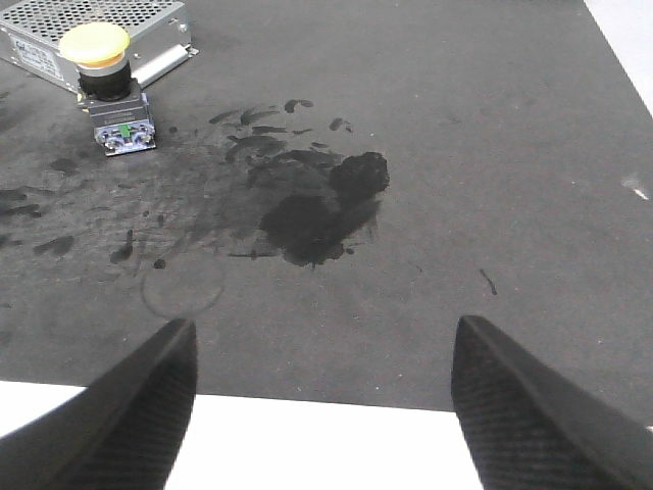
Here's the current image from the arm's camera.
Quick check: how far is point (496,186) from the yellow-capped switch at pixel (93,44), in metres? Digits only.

0.260

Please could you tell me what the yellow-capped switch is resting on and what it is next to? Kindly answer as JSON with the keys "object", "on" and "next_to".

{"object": "yellow-capped switch", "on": "dark surface", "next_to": "perforated metal case"}

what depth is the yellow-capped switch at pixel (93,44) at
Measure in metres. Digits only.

0.292

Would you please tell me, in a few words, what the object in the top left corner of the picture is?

A silver perforated metal case

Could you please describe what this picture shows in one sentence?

A dark, scuffed surface with wet-looking patches has a yellow-capped push-button switch and a perforated metal case at its upper left, with two dark gripper fingers reaching in from the bottom edge.

